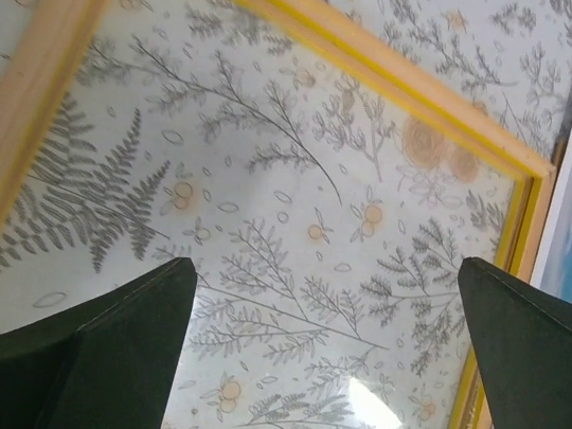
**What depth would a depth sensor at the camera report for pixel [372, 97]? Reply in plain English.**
Somewhere near 0.280m.

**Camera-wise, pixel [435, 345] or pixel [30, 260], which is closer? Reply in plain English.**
Pixel [30, 260] sits closer.

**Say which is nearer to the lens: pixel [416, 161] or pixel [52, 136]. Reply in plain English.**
Pixel [52, 136], by the look of it.

